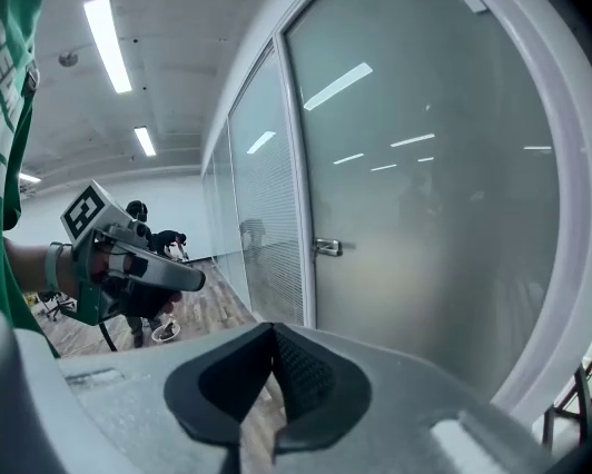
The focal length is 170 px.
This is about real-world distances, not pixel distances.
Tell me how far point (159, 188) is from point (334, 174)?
4.676 metres

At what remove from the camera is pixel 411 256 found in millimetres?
461

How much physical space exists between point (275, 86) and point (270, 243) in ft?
3.282

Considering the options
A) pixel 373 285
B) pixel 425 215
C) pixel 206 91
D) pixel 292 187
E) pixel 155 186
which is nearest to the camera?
pixel 425 215

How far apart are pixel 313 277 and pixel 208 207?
3.334m

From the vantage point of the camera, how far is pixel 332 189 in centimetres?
68.1

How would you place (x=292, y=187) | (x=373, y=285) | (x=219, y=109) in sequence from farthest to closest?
(x=219, y=109) > (x=292, y=187) > (x=373, y=285)

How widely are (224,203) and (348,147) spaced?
1.940 metres

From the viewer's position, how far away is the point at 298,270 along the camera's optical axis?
36.27 inches

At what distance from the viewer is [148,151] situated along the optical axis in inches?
93.27

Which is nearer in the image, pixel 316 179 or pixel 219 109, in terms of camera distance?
pixel 316 179

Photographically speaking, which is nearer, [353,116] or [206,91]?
[353,116]

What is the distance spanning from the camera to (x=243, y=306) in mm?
2034

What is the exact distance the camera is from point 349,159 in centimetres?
58.2

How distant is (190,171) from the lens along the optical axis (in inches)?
152.58

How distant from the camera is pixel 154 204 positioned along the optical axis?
3365mm

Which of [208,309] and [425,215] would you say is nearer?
[425,215]

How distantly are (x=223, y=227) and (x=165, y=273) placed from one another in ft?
8.090

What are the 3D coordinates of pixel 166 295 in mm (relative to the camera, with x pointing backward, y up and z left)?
(-160, -71, 153)

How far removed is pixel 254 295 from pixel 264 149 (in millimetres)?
1359

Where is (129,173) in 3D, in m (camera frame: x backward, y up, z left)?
(-2.899, 1.642, 4.127)

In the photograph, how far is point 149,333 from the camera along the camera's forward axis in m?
1.313

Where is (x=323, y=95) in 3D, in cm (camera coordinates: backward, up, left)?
(-59.5, 60.0, -13.1)
